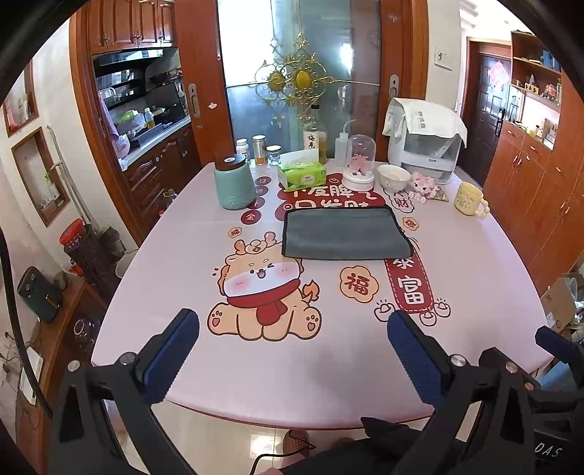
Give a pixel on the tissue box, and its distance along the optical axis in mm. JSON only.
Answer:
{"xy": [301, 175], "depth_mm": 652}

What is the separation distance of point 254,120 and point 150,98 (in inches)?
71.80

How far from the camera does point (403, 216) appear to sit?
58.3cm

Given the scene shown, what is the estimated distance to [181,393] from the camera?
287 mm

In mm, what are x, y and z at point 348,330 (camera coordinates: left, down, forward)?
(-100, 145, 365)

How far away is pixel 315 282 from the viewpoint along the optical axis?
0.443 metres

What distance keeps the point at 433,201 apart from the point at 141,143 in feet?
6.058

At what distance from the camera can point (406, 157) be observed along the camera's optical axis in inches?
25.86

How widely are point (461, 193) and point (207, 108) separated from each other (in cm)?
100.6

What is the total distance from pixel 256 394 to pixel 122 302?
15.02 inches

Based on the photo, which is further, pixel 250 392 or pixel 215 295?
pixel 215 295

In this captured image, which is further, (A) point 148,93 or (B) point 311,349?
(A) point 148,93

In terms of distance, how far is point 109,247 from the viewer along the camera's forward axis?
1.238 m

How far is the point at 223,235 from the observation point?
1.827 ft

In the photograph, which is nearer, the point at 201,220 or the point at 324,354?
the point at 324,354

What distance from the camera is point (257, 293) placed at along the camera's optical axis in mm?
429

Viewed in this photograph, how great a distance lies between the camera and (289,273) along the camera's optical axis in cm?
46.1

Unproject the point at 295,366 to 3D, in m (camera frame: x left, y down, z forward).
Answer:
(-0.008, 0.191, 0.327)
